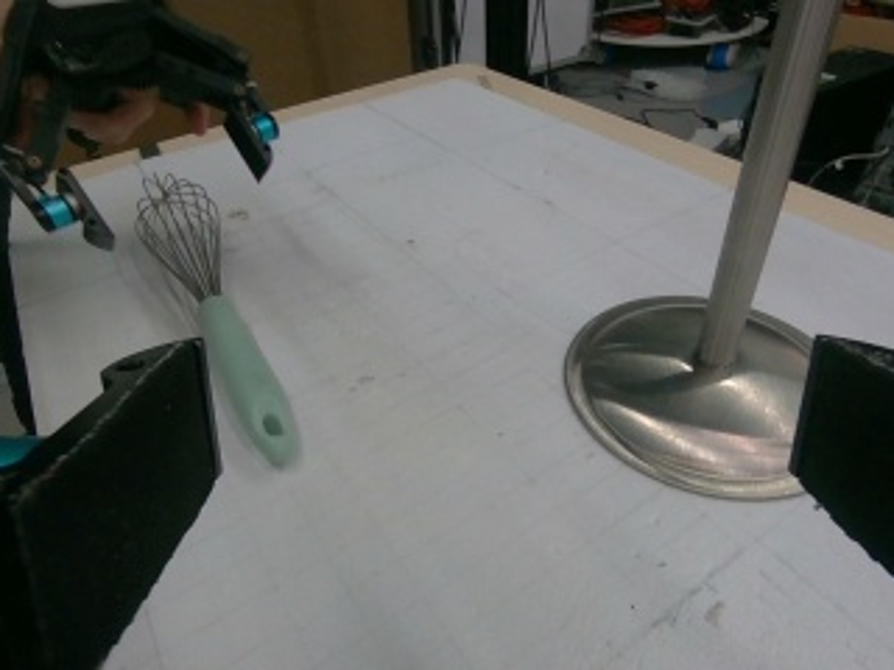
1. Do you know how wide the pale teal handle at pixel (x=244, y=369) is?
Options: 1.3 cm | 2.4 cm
2.4 cm
